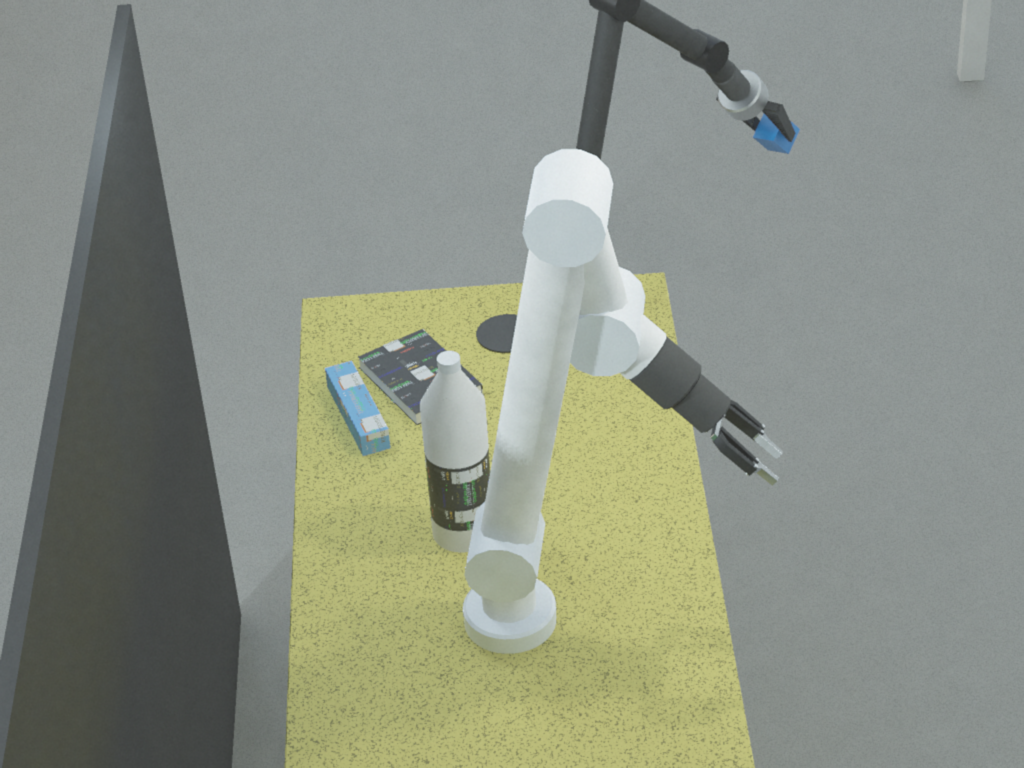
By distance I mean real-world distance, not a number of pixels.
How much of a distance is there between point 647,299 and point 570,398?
0.896ft

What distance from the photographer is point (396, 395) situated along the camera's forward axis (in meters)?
3.30

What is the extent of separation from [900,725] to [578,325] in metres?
1.40

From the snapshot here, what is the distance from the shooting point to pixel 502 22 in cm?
562.9

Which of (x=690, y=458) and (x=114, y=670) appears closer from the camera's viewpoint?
(x=114, y=670)

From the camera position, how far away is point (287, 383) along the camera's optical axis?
4.51 m

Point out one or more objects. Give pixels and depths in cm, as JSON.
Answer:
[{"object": "coaster", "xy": [497, 333], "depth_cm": 343.5}, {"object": "cube", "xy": [773, 136], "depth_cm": 356.7}]

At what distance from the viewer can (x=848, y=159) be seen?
5.05 metres

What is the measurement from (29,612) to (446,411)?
2.668ft

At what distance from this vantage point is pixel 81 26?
5.72 m

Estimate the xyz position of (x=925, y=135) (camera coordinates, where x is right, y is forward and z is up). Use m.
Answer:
(0.966, 5.116, 0.581)

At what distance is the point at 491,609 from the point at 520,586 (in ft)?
0.27

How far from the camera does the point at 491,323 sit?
3.46 m

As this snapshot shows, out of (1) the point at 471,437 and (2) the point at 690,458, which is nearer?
(1) the point at 471,437

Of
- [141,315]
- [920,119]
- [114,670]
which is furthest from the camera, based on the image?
[920,119]

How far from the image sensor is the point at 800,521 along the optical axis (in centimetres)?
411.2

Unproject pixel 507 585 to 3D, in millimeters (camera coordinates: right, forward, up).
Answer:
(-6, 2830, -260)

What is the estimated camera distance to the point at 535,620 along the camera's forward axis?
289.6cm
